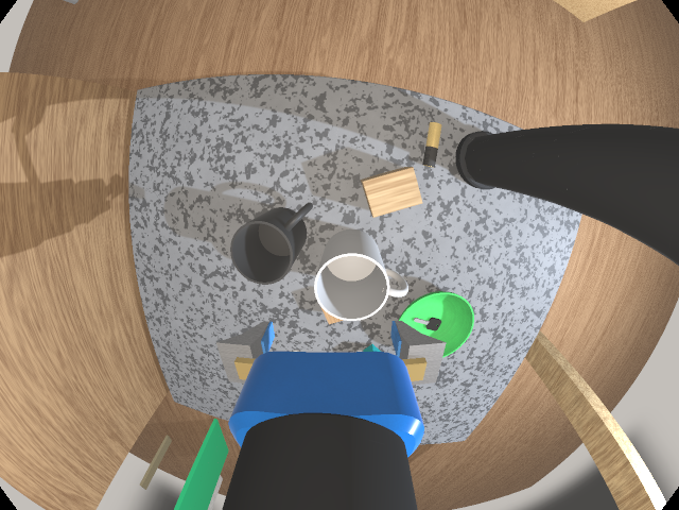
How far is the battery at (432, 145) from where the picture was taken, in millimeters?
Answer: 318mm.
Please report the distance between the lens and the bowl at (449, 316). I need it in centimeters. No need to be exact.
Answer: 42cm.
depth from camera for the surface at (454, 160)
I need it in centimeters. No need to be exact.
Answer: 34cm.
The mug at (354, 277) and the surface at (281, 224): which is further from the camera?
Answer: The mug at (354, 277).
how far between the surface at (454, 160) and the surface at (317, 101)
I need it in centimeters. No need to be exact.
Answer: 22cm.
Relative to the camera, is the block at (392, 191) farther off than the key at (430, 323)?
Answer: No.
